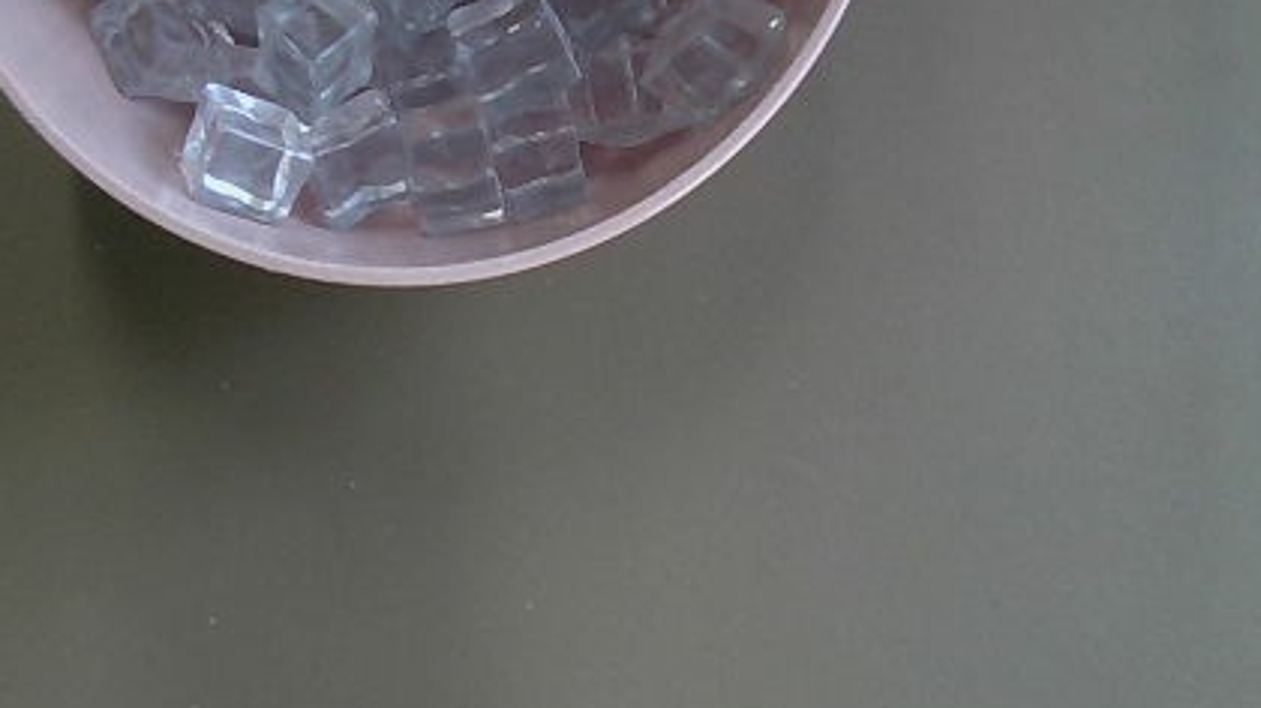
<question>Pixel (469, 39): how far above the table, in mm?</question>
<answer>54</answer>
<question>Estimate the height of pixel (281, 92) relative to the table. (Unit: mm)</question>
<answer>57</answer>
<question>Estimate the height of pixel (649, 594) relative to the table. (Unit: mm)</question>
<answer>0</answer>
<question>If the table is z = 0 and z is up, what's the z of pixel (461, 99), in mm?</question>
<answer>54</answer>
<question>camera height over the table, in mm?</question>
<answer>369</answer>
